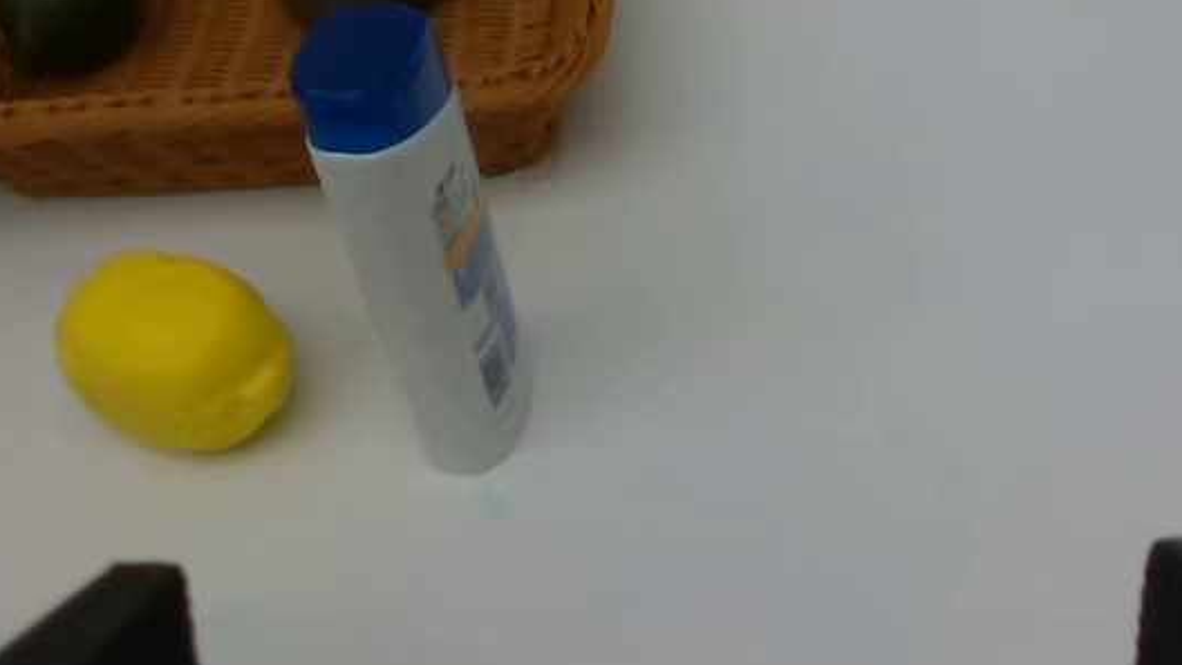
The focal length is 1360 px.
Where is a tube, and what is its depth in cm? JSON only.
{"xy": [410, 236], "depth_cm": 37.9}
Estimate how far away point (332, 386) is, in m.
0.493
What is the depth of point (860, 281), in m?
0.509
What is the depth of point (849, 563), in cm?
42.9
